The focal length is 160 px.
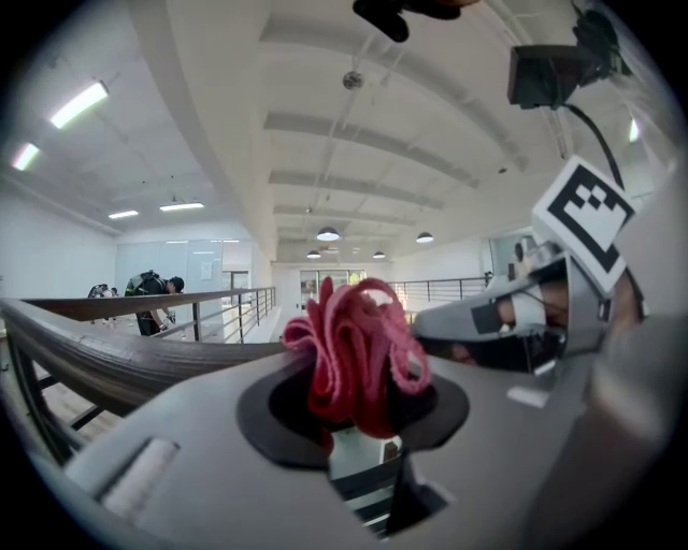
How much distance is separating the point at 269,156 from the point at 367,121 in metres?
2.016

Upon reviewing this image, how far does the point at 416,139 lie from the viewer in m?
2.471

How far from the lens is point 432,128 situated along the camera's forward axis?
86.27 inches

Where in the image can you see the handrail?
(102, 360)

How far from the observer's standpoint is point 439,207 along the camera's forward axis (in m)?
4.962

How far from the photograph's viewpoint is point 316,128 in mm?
2222

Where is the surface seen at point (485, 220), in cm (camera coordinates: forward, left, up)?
(374.3, -405.7, 136.0)

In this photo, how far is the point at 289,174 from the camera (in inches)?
136.64

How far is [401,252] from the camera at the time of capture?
7087mm

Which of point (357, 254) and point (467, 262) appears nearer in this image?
point (467, 262)

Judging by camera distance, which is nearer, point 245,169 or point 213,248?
point 245,169

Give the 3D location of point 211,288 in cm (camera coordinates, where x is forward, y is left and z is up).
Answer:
(351.4, 353.6, -55.6)

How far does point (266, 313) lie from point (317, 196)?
3.747 m

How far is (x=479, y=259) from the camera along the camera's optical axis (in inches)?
165.42

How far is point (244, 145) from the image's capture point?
153.6 centimetres

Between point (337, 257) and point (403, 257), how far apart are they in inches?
120.37

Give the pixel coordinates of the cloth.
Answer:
(360,349)

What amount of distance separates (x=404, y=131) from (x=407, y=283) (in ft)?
19.001

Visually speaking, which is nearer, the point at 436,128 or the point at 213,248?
the point at 436,128
